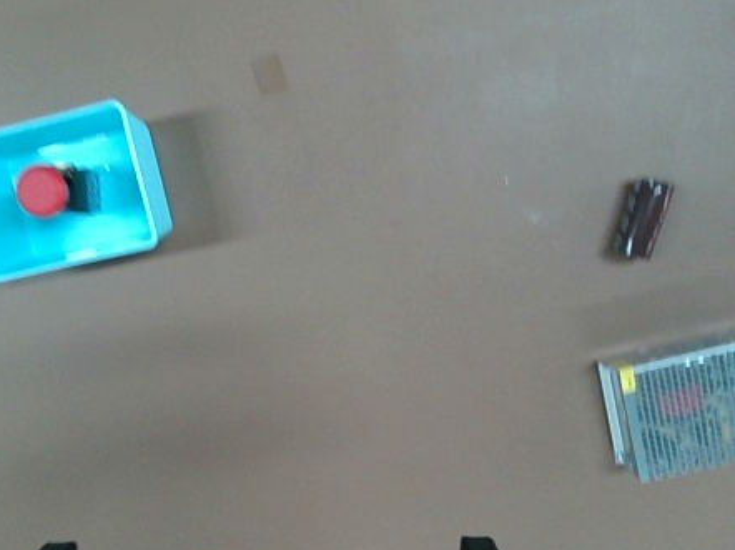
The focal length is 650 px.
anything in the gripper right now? No, nothing is visible between the black tips at the bottom edge, and they don't appear to be touching any object.
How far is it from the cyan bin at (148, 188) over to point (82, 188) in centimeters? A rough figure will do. Approx. 6 cm
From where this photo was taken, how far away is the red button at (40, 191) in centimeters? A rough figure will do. Approx. 46 cm
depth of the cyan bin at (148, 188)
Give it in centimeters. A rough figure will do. Approx. 49 cm
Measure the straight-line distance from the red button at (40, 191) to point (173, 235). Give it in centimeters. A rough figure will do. Approx. 11 cm
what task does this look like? Probably sorting electronic parts into a bin
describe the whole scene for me A plain brownish surface is seen from above, with a light blue bin at the left edge holding a red push button with a dark body. On the right are a shiny dark cylindrical part and, below it, a metal box with a perforated cover and a yellow label. Two black tips, likely the gripper's, poke in at the bottom edge.
